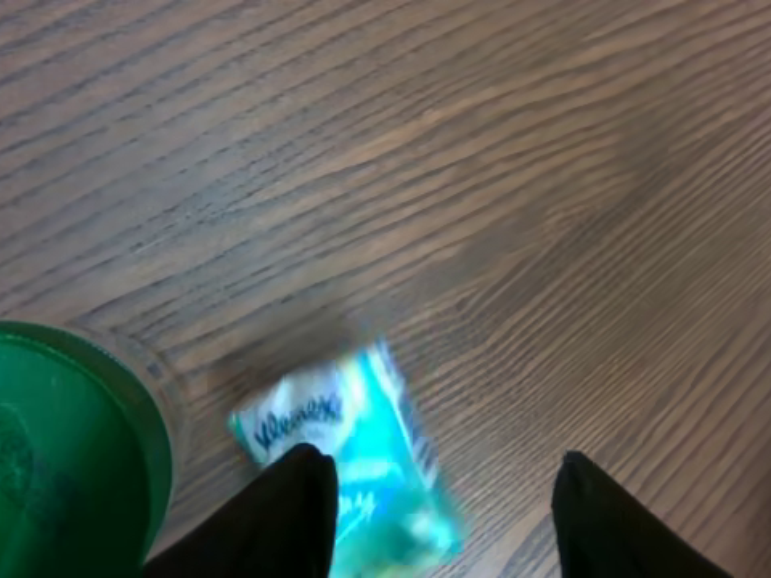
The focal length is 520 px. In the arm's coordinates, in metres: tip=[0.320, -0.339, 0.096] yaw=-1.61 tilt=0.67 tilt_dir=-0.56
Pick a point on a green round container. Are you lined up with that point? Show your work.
Green round container: pixel (21, 458)
Going straight down, the gripper lands at: (340, 414)
Gap right in the picture ≈ -0.068 m
Gap up in the picture ≈ 0.004 m
Picture right, in the arm's axes = (cos(yaw), sin(yaw)) = (cos(-1.61), sin(-1.61)) = (-0.039, -0.999)
Picture up, in the arm's axes = (-sin(yaw), cos(yaw)) = (0.999, -0.039)
Move = gap right × picture right + gap up × picture up = -0.068 × (-0.039, -0.999) + 0.004 × (0.999, -0.039) = (0.007, 0.068) m
Target = tip + move = (0.320, -0.339) + (0.007, 0.068) = (0.327, -0.271) m
Distance to move = √(0.007² + 0.068²) = 0.068 m
Lined up (within 0.02 m)? 0.068 ≥ 0.02, so no
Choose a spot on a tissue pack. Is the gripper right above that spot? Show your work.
Tissue pack: pixel (350, 468)
Going straight down, the gripper lands at: (340, 414)
Gap right in the picture ≈ 0.004 m
Gap up in the picture ≈ -0.018 m
Picture right, in the arm's axes = (cos(yaw), sin(yaw)) = (cos(-1.61), sin(-1.61)) = (-0.039, -0.999)
Picture up, in the arm's axes = (-sin(yaw), cos(yaw)) = (0.999, -0.039)
Move = gap right × picture right + gap up × picture up = 0.004 × (-0.039, -0.999) + (-0.018) × (0.999, -0.039) = (-0.018, -0.003) m
Target = tip + move = (0.320, -0.339) + (-0.018, -0.003) = (0.302, -0.342) m
Distance to move = √((-0.018)² + (-0.003)²) = 0.018 m
Lined up (within 0.02 m)? 0.018 < 0.02, so yes
